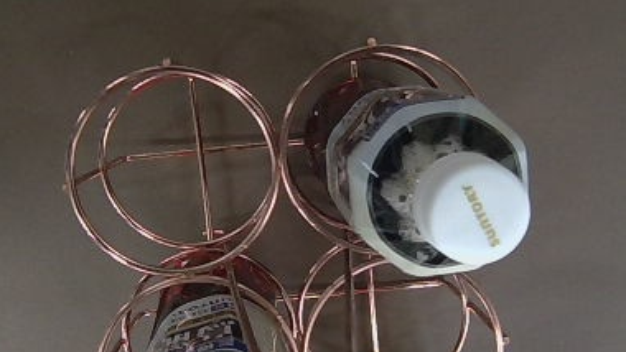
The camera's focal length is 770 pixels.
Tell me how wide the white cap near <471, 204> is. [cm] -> about 3.6cm
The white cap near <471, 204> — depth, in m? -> about 0.228m
